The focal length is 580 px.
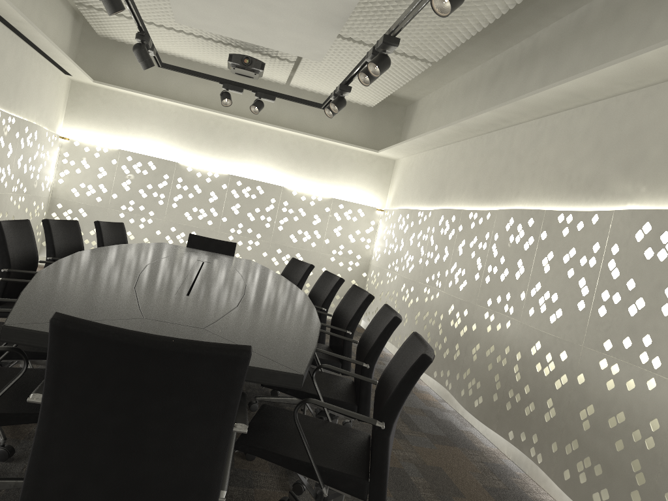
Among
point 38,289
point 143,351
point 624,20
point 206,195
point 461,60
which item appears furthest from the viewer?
point 206,195

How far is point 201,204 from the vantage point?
6.41 meters

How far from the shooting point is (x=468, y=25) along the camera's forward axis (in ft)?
12.1

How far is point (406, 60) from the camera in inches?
183

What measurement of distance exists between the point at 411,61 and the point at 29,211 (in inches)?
152

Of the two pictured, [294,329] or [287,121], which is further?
[287,121]

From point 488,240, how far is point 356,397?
1.82 meters

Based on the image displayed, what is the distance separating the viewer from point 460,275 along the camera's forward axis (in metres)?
4.19

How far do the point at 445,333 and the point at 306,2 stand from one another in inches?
98.1

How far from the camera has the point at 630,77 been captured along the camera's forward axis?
267 centimetres

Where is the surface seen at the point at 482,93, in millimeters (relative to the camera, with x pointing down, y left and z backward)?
(-1279, -1210, -4717)

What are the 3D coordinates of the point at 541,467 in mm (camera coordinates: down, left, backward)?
(1070, -1022, -2854)

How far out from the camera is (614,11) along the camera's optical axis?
314 cm

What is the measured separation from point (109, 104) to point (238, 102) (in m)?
1.39

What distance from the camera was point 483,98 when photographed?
4684mm

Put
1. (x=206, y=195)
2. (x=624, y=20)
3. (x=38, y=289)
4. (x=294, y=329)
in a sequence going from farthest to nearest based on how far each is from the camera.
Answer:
1. (x=206, y=195)
2. (x=624, y=20)
3. (x=294, y=329)
4. (x=38, y=289)

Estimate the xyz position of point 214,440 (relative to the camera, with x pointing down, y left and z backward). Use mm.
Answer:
(425, 268, -1296)

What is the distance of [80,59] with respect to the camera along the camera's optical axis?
20.4 ft

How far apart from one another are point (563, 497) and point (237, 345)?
7.20 ft

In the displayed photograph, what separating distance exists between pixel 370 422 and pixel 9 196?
4.61m

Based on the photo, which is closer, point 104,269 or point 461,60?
point 104,269

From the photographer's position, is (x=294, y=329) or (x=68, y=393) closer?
(x=68, y=393)

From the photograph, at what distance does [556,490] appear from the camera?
110 inches
